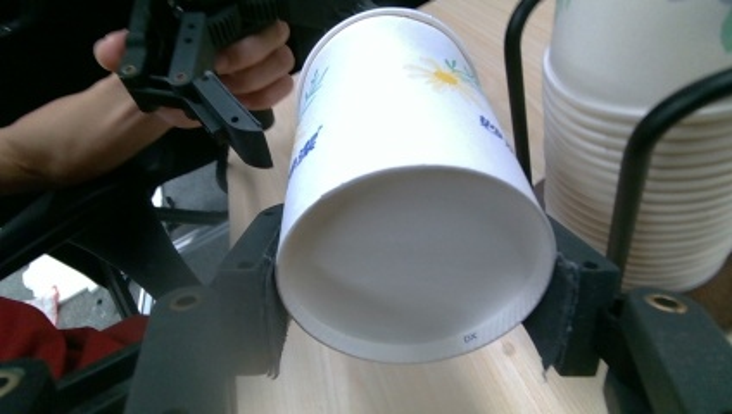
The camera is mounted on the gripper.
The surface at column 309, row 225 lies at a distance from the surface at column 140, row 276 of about 496 mm.
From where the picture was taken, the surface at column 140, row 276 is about 463 mm away.
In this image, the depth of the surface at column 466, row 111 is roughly 66 mm.
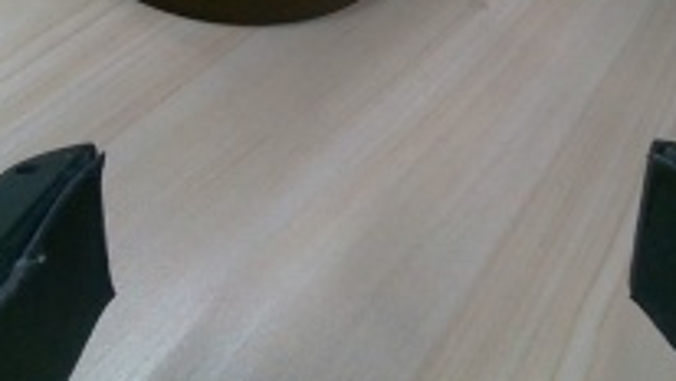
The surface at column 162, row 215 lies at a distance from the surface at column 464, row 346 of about 68 mm.
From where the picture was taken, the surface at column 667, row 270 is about 90 mm away.
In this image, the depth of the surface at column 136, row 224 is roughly 148 mm.
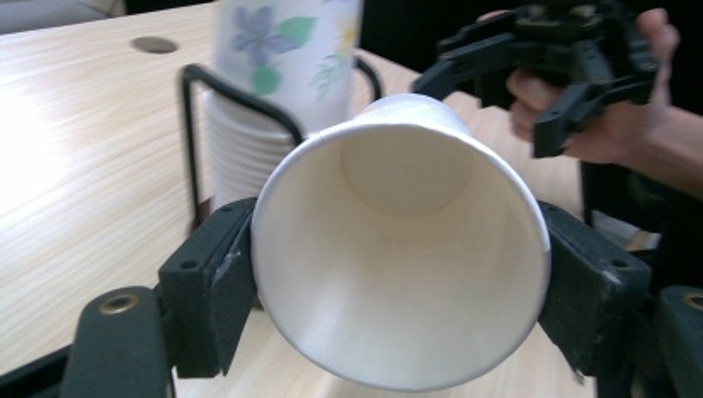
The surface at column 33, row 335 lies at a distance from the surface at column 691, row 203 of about 511 mm.
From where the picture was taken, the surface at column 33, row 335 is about 180 mm away.
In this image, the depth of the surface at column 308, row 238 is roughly 105 mm.
